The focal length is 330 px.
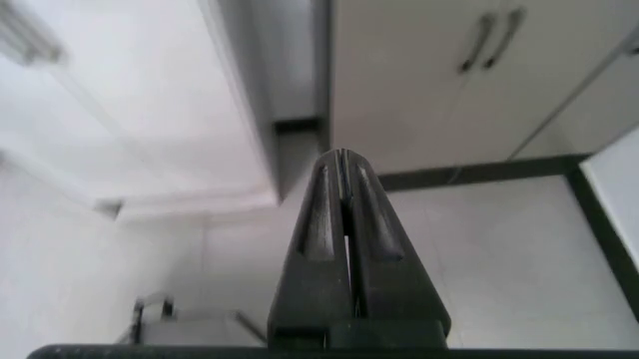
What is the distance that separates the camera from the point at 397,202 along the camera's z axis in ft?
3.725

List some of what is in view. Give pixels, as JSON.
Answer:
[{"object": "floor", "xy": [500, 259]}]

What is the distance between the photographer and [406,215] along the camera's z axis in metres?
1.126
